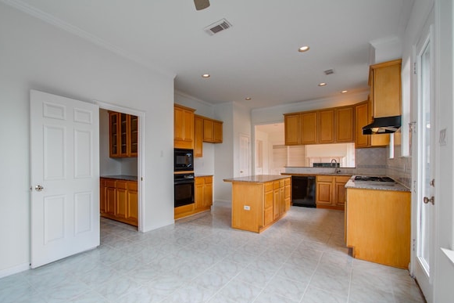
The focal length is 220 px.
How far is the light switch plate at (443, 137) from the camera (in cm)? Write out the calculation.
Edge pixels: (442, 129), (442, 145)
Actual span ≈ 10.6 cm
Span in pixels = 145 − 129 = 16 px
Depth = focal length × actual span ÷ span in pixels = 220 × 10.6 ÷ 16 = 145.8 cm
